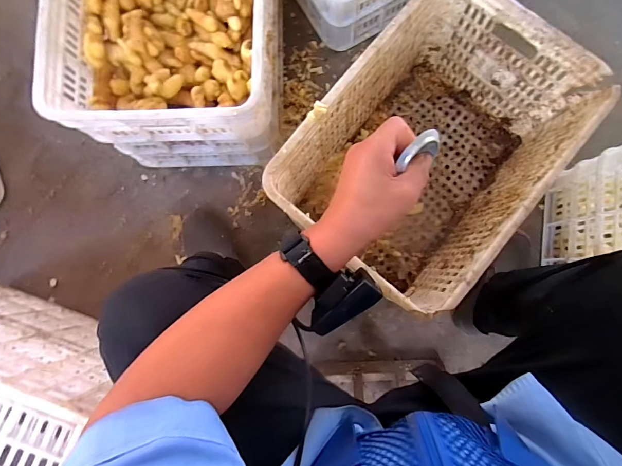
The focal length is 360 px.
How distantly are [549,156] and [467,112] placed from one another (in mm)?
308

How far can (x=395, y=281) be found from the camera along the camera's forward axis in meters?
0.802

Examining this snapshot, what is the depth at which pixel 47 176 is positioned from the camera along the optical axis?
2.899 ft

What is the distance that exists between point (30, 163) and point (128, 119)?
45.6 cm

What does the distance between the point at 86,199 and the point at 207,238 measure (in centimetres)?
32.1

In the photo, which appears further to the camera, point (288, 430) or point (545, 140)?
point (545, 140)

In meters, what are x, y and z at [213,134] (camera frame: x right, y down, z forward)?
(-0.180, -0.187, 0.686)

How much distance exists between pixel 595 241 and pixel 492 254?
11.82 inches

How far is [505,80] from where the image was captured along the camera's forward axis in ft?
2.254

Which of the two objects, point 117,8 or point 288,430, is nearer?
point 288,430

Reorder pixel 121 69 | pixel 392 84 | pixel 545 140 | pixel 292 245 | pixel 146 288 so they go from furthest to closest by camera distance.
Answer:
1. pixel 392 84
2. pixel 121 69
3. pixel 545 140
4. pixel 146 288
5. pixel 292 245

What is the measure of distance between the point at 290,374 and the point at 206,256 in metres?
0.294

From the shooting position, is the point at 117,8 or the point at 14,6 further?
the point at 14,6

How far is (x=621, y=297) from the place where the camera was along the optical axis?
38.1cm

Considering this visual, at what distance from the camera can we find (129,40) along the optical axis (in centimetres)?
67.9

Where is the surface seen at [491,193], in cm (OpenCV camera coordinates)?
(39.0, -8.4, 73.0)

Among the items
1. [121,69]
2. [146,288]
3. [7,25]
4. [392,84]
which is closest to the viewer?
[146,288]

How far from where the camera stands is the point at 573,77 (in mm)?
573

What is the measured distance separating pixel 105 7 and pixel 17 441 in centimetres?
70.3

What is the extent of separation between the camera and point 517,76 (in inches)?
26.05

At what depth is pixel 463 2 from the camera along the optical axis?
0.612 metres

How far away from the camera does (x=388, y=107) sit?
0.839 meters

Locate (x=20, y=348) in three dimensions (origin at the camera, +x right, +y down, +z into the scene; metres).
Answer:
(-0.450, 0.179, 0.615)
